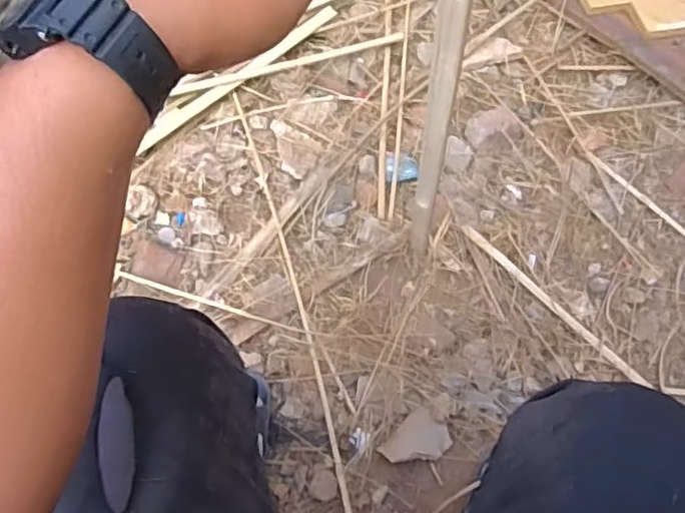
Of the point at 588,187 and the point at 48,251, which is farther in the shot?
the point at 588,187

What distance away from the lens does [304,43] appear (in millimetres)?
1111

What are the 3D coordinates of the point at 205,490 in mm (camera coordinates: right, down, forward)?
(-92, 157, 413)

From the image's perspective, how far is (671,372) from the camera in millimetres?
890

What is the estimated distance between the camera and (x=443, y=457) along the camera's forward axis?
32.87 inches

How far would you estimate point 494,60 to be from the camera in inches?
42.27

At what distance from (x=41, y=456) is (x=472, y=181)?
0.86m

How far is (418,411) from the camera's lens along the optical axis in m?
0.85

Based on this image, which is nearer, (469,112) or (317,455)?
(317,455)

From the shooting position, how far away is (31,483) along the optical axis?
238 mm

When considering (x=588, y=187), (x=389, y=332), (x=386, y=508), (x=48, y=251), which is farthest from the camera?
(x=588, y=187)

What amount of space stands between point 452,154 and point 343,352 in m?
0.39

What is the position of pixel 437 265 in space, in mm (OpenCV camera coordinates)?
(149, 13, 971)

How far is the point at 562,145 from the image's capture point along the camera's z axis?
103.5 centimetres

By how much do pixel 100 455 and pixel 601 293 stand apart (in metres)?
0.78

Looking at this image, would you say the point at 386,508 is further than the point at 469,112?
No

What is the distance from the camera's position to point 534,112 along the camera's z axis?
1076 millimetres

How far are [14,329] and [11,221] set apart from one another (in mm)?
38

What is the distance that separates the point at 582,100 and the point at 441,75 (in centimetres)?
60.2

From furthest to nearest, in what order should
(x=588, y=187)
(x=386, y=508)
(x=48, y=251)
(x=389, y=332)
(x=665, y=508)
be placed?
(x=588, y=187), (x=389, y=332), (x=386, y=508), (x=665, y=508), (x=48, y=251)

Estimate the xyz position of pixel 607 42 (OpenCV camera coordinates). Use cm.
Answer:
(46.8, -37.8, 108.7)

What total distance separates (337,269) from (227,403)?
1.616 ft

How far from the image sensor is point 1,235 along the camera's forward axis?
0.694 ft
